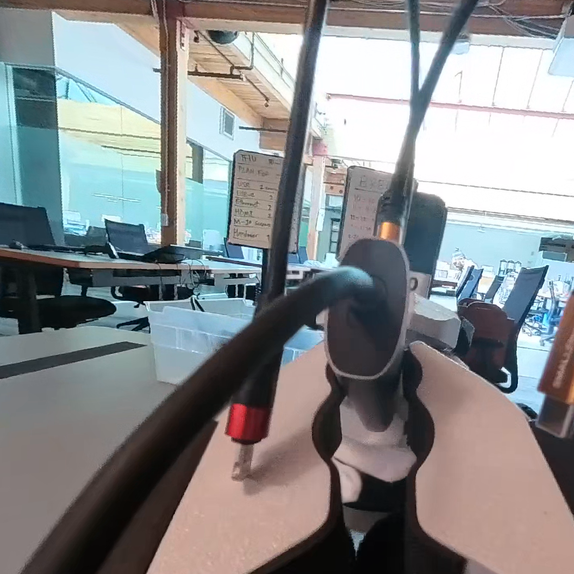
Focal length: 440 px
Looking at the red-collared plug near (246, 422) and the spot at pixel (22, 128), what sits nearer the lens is the red-collared plug near (246, 422).
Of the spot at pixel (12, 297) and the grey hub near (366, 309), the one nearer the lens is the grey hub near (366, 309).
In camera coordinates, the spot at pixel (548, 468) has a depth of 2.7 inches.
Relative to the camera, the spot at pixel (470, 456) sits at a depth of 2.9 inches.
